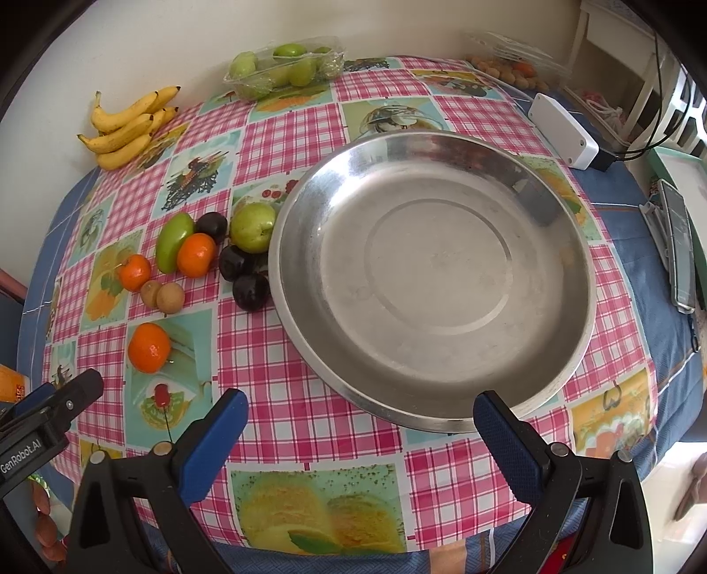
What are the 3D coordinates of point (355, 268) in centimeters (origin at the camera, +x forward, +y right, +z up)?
(19.5, -0.2, 3.1)

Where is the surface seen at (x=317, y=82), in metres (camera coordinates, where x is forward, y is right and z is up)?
(0.301, -0.062, 0.349)

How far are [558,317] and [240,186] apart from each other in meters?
0.308

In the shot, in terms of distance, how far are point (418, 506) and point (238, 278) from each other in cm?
19.9

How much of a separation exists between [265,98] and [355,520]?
50.5 cm

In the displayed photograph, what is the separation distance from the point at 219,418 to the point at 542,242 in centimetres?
24.7

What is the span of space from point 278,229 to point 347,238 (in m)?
0.055

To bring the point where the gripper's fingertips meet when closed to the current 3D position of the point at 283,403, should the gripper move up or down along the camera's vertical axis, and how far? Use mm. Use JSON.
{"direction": "down", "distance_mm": 25}

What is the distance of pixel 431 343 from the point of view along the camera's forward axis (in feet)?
0.571

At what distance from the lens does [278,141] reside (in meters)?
0.257

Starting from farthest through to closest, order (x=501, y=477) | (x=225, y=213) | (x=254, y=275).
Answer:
(x=225, y=213), (x=254, y=275), (x=501, y=477)

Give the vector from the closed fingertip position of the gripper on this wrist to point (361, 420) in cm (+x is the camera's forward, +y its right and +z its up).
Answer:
(3.2, 0.1, -3.2)

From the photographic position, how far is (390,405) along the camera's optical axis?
0.133 m

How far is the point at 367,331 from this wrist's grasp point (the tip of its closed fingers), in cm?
5.6

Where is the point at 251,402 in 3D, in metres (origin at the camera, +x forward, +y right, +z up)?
(0.170, -0.074, -0.063)

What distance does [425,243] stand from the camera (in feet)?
0.649

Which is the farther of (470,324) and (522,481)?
(470,324)

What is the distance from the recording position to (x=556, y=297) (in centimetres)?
16.8

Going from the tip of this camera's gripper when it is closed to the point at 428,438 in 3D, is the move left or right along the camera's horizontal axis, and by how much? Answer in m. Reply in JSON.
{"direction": "right", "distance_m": 0.043}

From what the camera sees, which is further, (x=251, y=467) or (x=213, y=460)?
(x=251, y=467)

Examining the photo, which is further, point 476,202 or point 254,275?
point 476,202

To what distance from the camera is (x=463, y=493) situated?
0.136m

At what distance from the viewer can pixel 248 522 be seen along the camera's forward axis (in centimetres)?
13.8

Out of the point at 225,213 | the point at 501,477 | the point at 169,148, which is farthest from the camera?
the point at 169,148

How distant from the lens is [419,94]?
0.887ft

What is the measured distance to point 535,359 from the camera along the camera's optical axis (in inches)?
6.09

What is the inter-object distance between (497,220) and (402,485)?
0.214 meters
